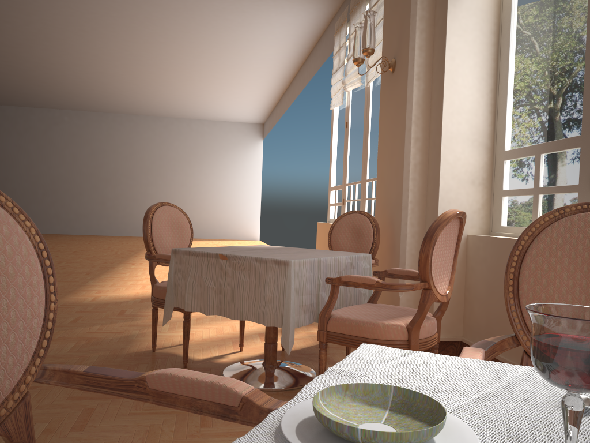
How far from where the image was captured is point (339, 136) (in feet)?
23.0

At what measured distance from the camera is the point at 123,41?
9.51 metres

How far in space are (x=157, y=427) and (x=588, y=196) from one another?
7.12 feet

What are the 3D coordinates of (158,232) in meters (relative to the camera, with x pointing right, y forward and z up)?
(-0.85, 3.18, -0.03)

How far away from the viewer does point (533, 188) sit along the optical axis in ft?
9.15

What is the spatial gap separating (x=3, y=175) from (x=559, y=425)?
18393 mm

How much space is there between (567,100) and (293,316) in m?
1.75

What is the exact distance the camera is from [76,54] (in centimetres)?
1044

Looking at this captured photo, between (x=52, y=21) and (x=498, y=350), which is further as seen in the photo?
(x=52, y=21)

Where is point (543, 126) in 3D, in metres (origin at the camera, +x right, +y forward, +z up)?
(1.33, 2.75, 0.55)

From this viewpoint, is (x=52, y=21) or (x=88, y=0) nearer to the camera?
(x=88, y=0)

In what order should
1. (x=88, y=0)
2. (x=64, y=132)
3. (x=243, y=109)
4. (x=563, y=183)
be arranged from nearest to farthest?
(x=563, y=183) → (x=88, y=0) → (x=243, y=109) → (x=64, y=132)

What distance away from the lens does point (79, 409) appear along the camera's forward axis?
2214 mm

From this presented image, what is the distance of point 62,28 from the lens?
29.4 feet

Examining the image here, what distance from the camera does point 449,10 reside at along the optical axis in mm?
3122

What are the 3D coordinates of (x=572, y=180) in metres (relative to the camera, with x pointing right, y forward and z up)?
(1.36, 2.51, 0.23)

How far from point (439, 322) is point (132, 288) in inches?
164

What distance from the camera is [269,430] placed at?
459 mm

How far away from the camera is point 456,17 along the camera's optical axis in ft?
10.3

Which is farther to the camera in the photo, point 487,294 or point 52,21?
point 52,21

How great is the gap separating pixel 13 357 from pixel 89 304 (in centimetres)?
420

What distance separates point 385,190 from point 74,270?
5111mm

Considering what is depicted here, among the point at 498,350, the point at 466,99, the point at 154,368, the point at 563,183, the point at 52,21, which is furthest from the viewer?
the point at 52,21
